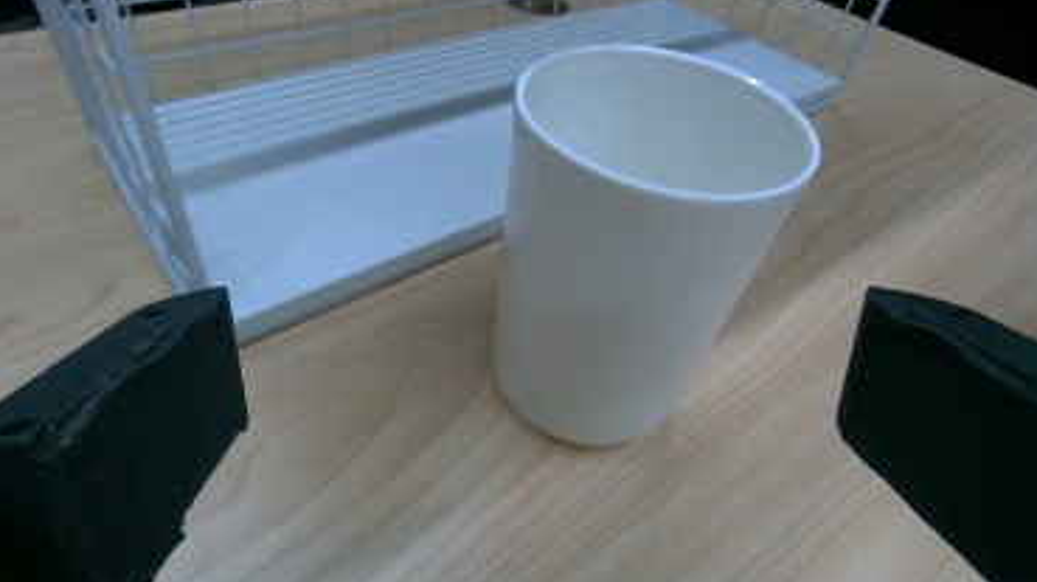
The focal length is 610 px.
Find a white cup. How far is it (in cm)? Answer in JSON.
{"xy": [664, 161], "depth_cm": 18.7}
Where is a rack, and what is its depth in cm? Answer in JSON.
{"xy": [296, 111], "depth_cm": 29.2}
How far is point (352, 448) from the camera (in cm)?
19.0
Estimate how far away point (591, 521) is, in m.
0.182
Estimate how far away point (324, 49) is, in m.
0.375
